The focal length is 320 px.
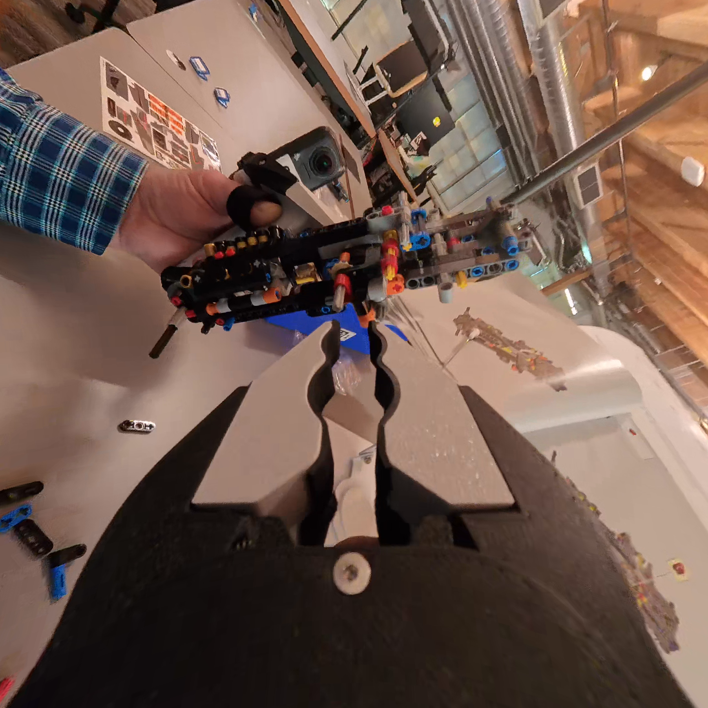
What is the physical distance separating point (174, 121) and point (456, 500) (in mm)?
626

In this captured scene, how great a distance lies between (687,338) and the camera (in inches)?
191.01

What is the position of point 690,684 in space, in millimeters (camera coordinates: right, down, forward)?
(240, 236, 223)

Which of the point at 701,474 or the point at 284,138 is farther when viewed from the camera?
the point at 284,138

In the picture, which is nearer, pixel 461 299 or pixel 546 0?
pixel 461 299

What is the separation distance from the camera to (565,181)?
4932 mm

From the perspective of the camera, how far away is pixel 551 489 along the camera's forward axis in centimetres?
6.6

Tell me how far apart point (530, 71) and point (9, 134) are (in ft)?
21.879

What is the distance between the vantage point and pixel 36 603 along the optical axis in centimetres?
17.1

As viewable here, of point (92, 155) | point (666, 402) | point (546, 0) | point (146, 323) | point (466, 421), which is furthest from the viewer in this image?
point (546, 0)

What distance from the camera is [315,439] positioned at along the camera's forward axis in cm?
7.7

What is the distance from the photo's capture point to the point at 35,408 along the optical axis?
207 millimetres

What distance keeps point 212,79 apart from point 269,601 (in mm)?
891

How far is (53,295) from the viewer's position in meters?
0.245

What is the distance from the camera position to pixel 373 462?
46.7cm

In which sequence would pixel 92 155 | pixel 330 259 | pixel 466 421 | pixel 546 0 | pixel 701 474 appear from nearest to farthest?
pixel 466 421 → pixel 330 259 → pixel 92 155 → pixel 701 474 → pixel 546 0

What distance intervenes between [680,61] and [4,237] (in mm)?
5454

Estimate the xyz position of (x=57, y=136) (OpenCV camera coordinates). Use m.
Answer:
(-0.197, -0.144, 0.212)

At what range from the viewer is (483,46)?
477.6cm

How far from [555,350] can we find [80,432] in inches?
16.98

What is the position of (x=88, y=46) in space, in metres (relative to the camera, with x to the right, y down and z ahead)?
(-0.333, -0.386, 0.402)

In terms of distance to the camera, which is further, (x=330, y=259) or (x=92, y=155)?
(x=92, y=155)

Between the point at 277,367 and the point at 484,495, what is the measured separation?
2.68 inches
